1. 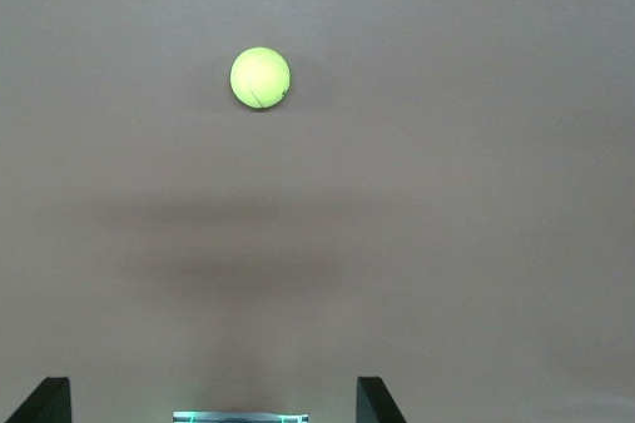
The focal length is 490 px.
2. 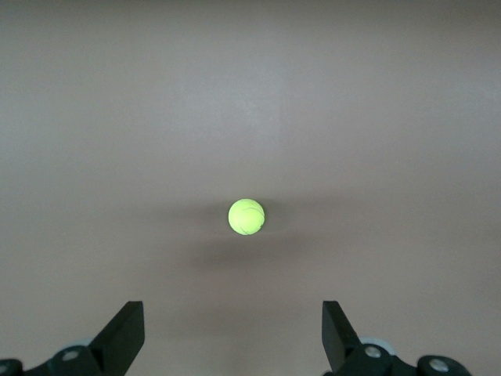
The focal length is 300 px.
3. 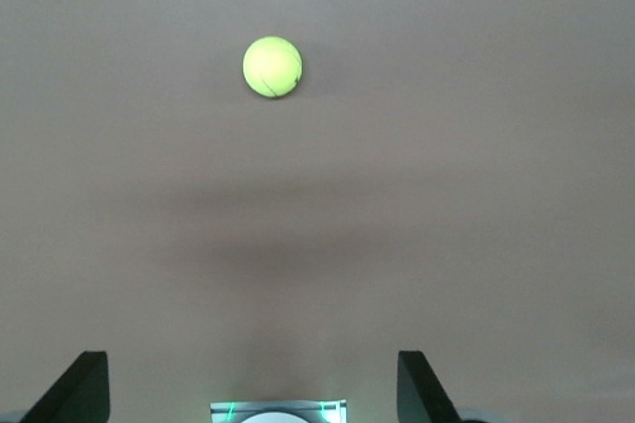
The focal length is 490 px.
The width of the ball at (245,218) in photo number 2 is 0.066 metres.
